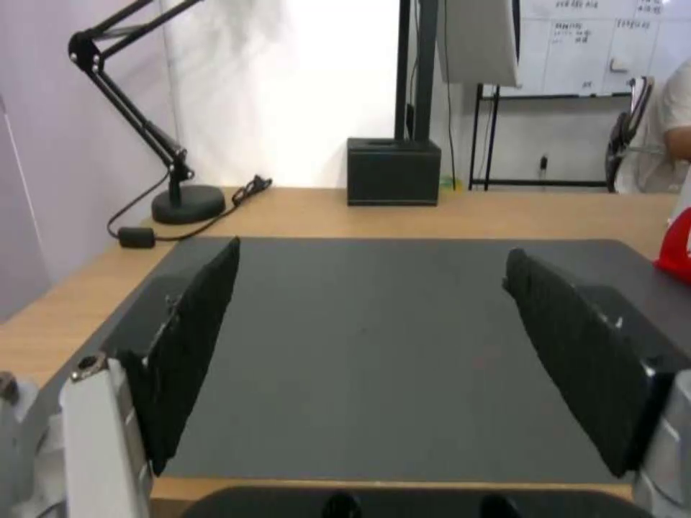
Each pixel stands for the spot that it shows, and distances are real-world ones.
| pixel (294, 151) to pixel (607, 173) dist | 225 centimetres |
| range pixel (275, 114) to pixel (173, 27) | 27 centimetres |
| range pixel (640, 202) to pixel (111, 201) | 130 centimetres |
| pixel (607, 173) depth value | 221 centimetres |
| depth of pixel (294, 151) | 88 centimetres |
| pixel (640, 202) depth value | 81 centimetres |
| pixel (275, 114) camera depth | 86 centimetres |
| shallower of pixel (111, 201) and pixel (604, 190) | pixel (111, 201) |
